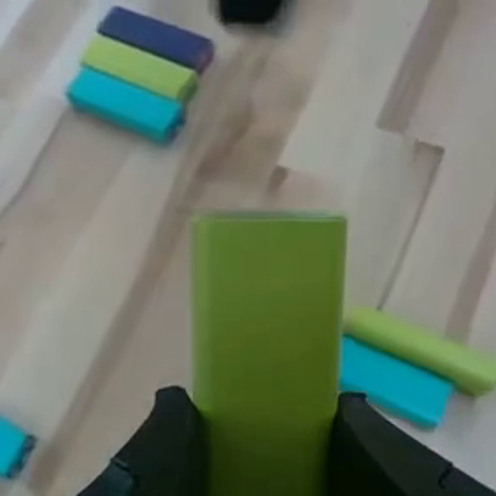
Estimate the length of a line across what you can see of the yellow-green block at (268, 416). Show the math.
Physical size: about 2.2 cm
Edge pixels: (202, 415), (333, 417)
Size in pixels = sqrt((333 - 202)^2 + (417 - 415)^2) = 131 px
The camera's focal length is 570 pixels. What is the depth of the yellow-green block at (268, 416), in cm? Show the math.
Distance from the camera = focal length * physical size / size in pixels = 570 * 2.2 / 131 = 9.6 cm
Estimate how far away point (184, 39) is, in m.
0.359
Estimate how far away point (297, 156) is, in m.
0.336
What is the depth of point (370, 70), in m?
0.350
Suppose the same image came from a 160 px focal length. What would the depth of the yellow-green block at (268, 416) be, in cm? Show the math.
Distance from the camera = focal length * physical size / size in pixels = 160 * 2.2 / 131 = 2.7 cm
